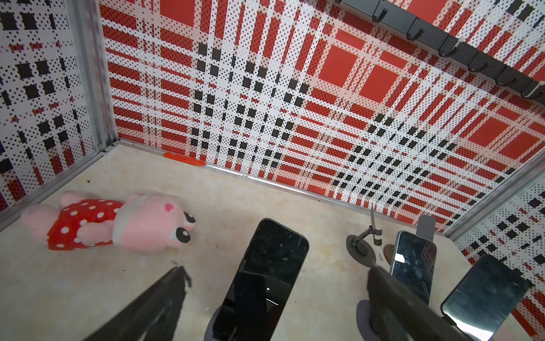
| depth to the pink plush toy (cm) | 28.7 |
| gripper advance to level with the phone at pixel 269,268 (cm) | 10.2 |
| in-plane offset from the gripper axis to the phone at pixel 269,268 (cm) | left by 0.6, then down by 12.6 |
